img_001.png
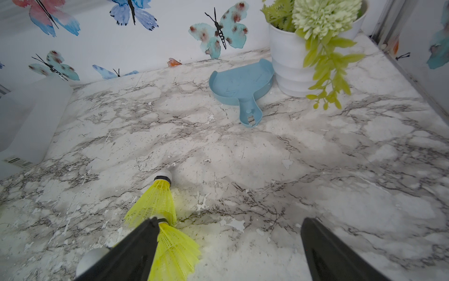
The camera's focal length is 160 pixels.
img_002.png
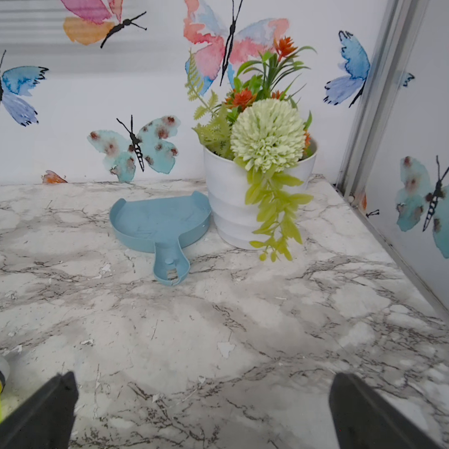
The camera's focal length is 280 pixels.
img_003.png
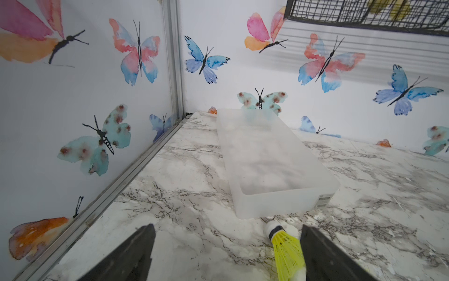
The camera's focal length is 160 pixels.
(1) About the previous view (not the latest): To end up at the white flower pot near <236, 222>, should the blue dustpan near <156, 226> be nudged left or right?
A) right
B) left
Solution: A
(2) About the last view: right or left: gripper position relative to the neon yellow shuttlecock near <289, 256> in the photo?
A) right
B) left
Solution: B
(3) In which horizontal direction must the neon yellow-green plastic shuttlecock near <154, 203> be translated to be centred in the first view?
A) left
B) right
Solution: B
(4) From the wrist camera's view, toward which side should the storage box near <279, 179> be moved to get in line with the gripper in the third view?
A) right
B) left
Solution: B
